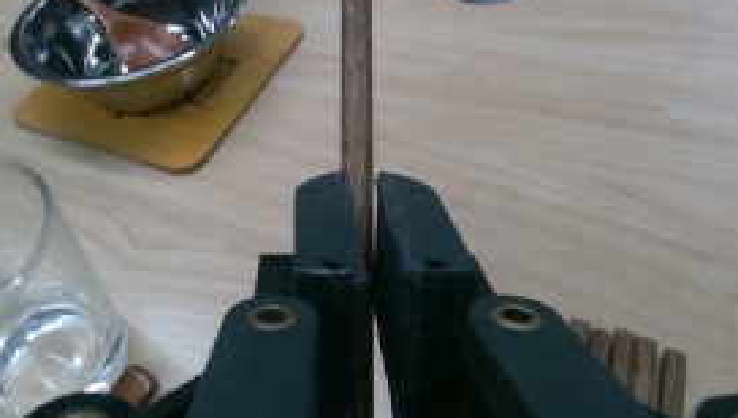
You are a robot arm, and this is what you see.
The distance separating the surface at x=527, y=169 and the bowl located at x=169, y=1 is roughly 0.240 metres.
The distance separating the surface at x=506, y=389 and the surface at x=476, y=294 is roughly 0.017 metres.
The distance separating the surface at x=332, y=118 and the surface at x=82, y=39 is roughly 0.159 metres.
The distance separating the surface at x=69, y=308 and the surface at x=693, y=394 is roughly 0.217 metres.
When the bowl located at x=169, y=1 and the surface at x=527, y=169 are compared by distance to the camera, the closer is the surface at x=527, y=169.
